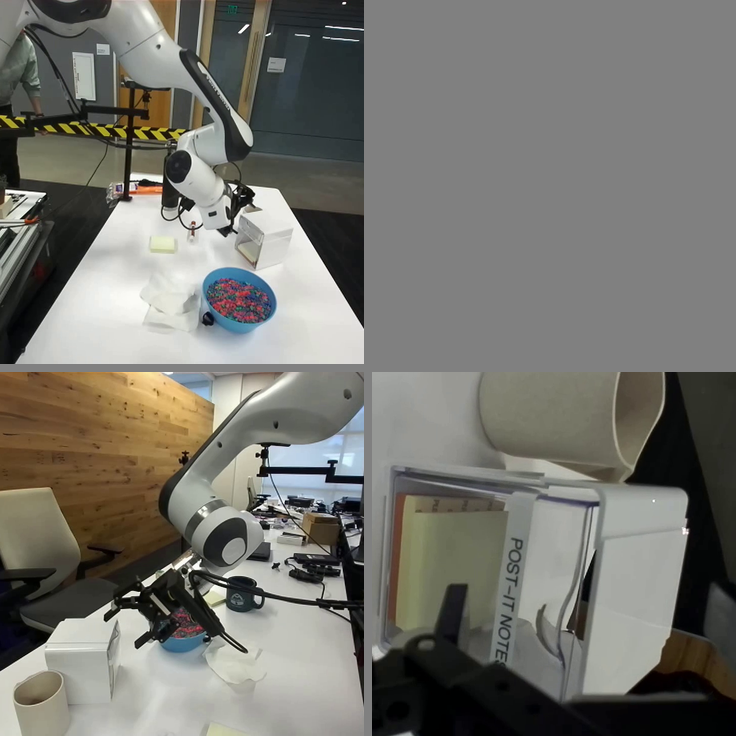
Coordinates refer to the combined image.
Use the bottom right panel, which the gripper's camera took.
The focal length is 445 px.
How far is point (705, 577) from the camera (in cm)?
405.2
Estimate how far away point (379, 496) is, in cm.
25.6
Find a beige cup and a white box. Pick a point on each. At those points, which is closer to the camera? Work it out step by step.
Beige cup: at (552, 402), depth ≈ 26.4 cm
White box: at (638, 583), depth ≈ 22.1 cm
Depths: 22.1 < 26.4
Closer: white box
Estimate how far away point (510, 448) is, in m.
0.312
